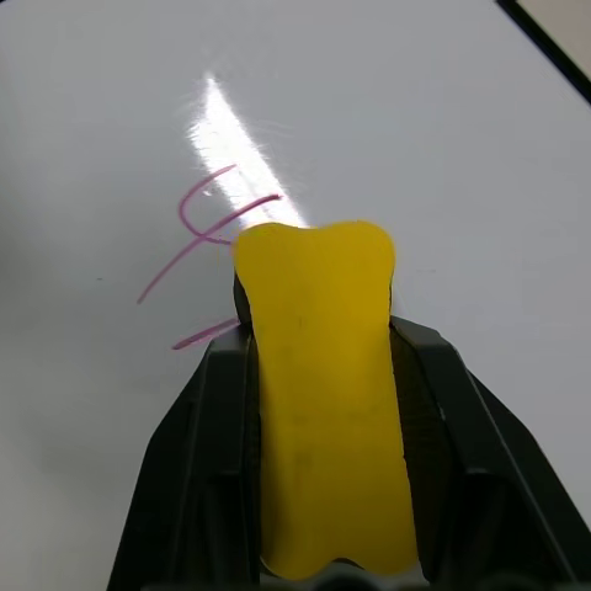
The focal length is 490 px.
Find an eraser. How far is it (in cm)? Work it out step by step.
Position in the image: (321, 383)
Opposite edges: (312, 228), (336, 558)
Apparent size = √((336 - 312)² + (558 - 228)²) = 331 px
Actual size ≈ 6.1 cm
Distance = focal length · actual size / apparent size = 490 · 6.1 / 331 = 9.0 cm
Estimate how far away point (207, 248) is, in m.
0.139
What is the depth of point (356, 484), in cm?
7.9
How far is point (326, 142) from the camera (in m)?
0.147
